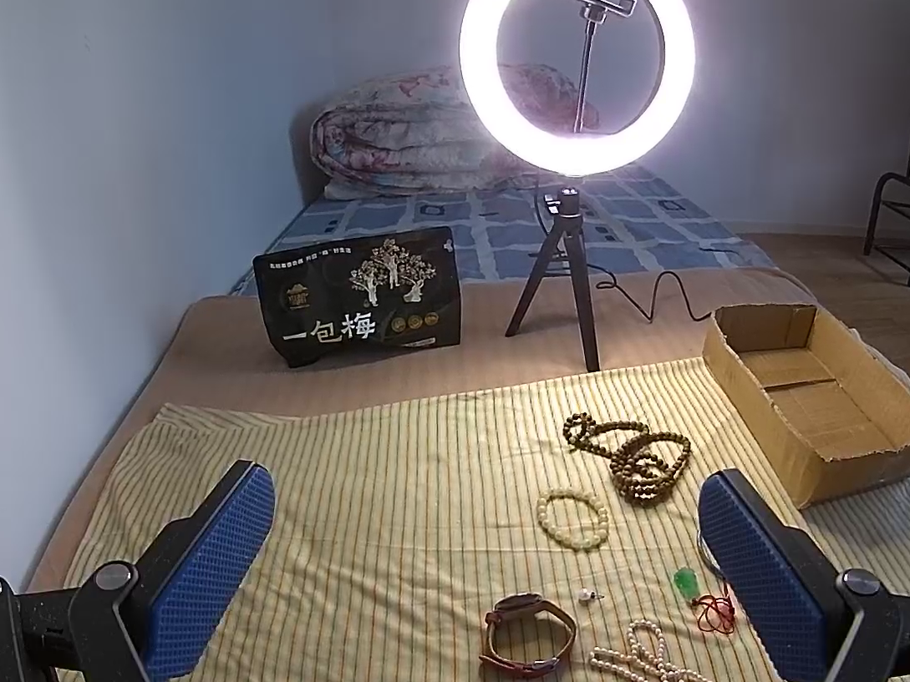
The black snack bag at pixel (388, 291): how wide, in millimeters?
I'd say 120 mm.
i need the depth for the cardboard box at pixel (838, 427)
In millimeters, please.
It's 433 mm away.
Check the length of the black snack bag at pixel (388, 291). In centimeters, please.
It's 23.1 cm long.
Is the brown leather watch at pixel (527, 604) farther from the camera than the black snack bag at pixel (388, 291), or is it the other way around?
The black snack bag is further away.
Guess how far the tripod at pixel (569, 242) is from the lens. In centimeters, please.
Estimated at 55.8 cm.
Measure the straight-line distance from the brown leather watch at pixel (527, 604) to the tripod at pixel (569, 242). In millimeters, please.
Roughly 381 mm.
